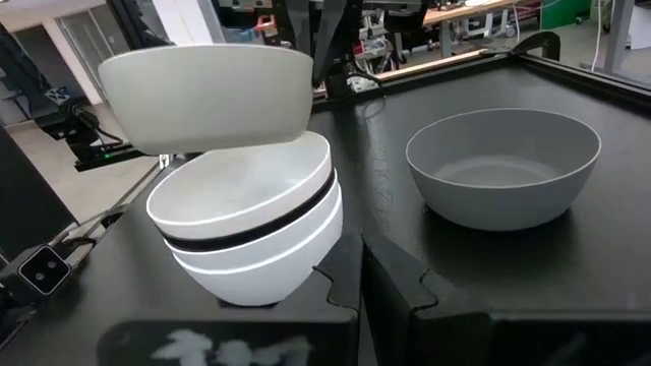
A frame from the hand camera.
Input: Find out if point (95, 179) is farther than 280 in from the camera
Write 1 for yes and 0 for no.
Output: 0
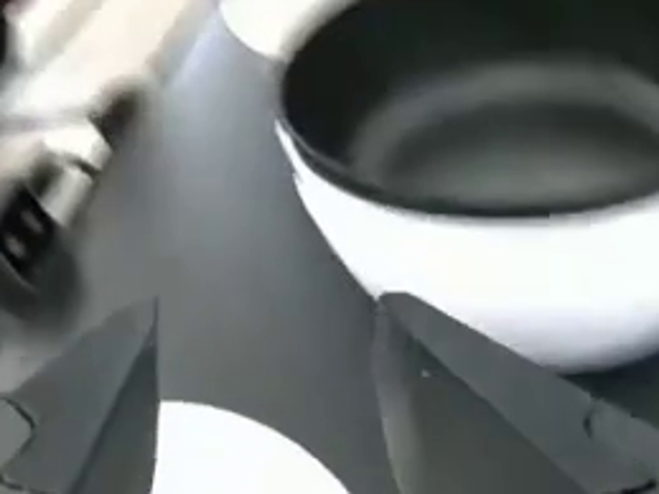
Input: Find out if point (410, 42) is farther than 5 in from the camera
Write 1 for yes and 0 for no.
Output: 1
